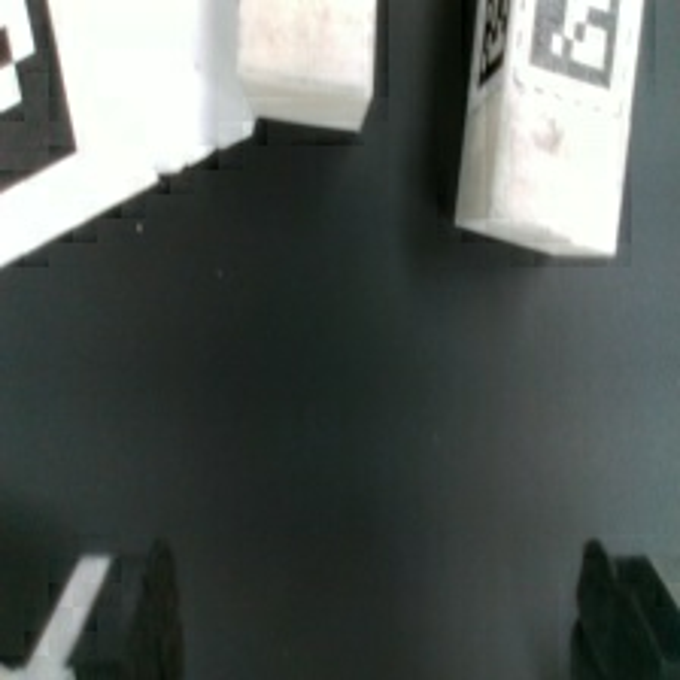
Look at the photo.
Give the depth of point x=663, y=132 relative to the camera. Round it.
~14 centimetres.
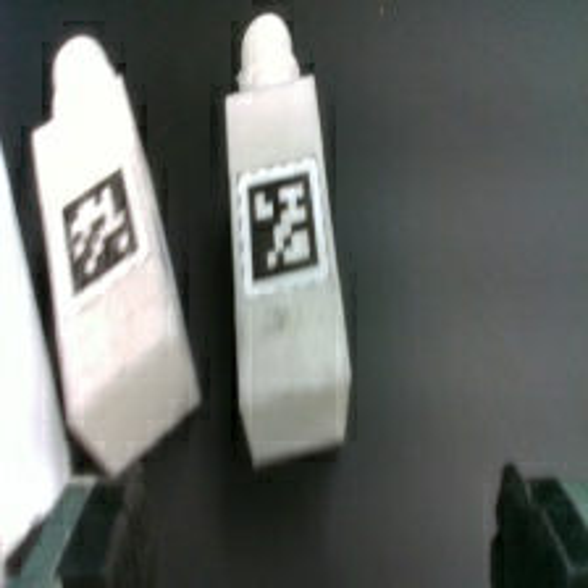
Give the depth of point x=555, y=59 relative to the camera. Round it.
~18 centimetres.
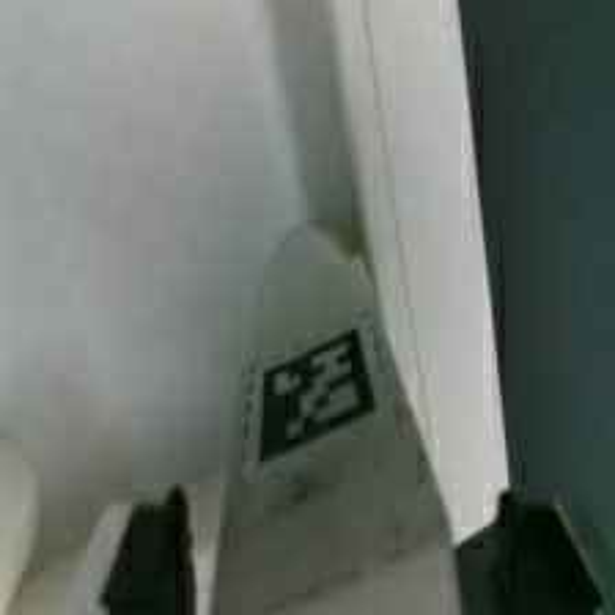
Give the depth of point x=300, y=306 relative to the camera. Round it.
~11 centimetres.
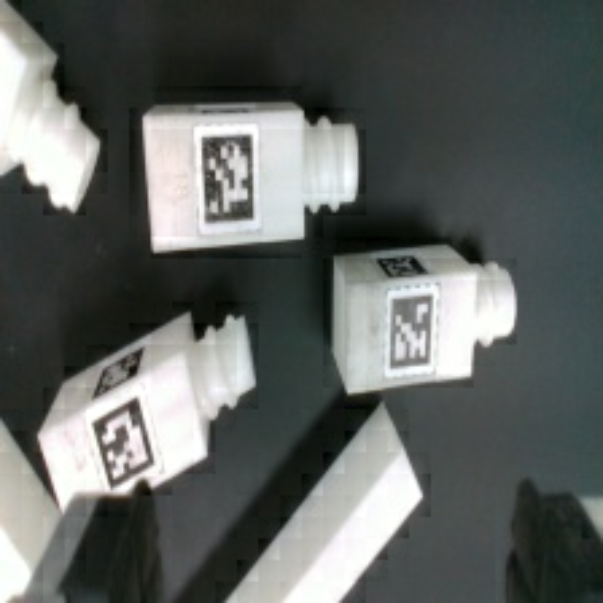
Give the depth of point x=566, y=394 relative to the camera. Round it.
~26 centimetres.
